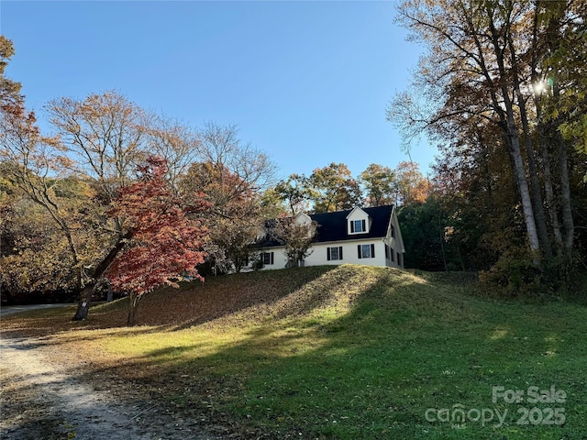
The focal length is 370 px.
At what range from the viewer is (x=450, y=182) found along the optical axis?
75.4 feet

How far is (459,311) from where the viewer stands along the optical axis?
41.8 ft

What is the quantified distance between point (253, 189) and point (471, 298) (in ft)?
37.2

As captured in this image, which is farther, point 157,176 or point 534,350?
point 157,176

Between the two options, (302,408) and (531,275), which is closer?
(302,408)

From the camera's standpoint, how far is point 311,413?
460cm

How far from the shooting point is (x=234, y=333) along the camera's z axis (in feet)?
41.4

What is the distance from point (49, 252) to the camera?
15.6m

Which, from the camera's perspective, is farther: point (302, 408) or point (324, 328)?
point (324, 328)

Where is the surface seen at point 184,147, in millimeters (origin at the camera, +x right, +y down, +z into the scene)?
(-5307, -3560, 17953)

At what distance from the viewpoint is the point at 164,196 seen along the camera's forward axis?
14906 millimetres

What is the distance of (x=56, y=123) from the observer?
15.2 m

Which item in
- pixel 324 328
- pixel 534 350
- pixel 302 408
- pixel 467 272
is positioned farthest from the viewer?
pixel 467 272

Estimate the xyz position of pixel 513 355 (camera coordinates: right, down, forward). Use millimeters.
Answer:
(4369, 2691, 7312)

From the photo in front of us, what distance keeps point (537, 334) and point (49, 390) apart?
35.2 ft

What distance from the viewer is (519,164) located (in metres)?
16.2

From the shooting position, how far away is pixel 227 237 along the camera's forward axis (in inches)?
778

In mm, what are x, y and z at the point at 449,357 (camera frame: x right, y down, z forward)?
(3127, 2742, 7352)

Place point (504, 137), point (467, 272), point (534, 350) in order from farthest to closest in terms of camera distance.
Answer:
point (467, 272), point (504, 137), point (534, 350)

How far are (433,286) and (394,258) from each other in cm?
1159

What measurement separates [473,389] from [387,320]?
274 inches

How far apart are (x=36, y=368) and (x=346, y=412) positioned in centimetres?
701

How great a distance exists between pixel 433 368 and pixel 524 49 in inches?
639
